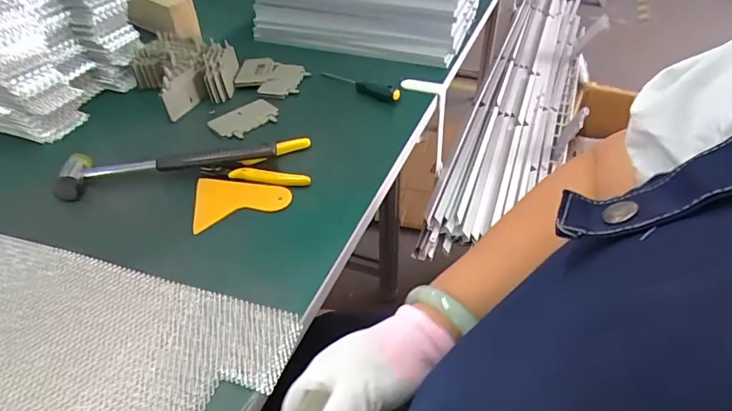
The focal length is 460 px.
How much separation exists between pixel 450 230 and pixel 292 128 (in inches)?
10.41

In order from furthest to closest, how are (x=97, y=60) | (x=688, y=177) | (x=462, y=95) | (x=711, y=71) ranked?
(x=462, y=95) → (x=97, y=60) → (x=711, y=71) → (x=688, y=177)

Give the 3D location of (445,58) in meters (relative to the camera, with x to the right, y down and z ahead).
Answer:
(0.115, -0.212, 0.668)

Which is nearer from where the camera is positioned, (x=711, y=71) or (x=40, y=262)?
(x=711, y=71)

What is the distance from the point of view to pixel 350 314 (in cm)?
56.2

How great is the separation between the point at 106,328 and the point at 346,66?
47.5cm

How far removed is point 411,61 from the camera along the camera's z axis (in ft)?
2.26

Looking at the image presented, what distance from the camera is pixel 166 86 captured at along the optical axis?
1.945ft

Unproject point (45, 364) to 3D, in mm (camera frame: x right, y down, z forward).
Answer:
(-250, 124, 363)

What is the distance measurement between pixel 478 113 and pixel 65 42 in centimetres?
64.9

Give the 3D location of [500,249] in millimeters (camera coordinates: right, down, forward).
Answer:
(101, 33, 348)

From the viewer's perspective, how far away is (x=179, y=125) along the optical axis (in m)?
0.59

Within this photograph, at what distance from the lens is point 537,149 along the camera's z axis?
80.6 cm

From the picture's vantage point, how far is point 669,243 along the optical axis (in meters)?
0.17

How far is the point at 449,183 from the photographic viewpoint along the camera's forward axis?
0.72 metres

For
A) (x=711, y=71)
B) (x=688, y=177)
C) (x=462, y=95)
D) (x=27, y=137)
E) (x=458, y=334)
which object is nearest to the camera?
(x=688, y=177)

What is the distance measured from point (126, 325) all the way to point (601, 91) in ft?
3.40

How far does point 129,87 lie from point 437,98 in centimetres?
44.2

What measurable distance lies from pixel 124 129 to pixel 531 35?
88.1cm

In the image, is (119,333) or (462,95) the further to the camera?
(462,95)

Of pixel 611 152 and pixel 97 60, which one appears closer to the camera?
pixel 611 152

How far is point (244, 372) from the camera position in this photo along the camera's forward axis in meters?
0.35

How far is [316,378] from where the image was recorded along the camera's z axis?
32.7 cm
